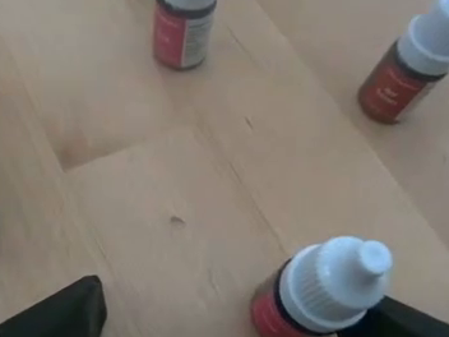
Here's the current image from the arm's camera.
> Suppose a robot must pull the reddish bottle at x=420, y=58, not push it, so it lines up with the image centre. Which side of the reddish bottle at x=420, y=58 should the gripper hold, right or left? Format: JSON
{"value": "left"}
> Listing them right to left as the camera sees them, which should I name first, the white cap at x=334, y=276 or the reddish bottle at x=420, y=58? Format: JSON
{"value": "the reddish bottle"}
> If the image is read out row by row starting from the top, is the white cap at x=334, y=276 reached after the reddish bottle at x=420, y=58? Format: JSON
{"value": "yes"}
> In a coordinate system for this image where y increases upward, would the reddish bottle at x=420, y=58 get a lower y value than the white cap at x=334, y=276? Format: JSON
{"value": "no"}
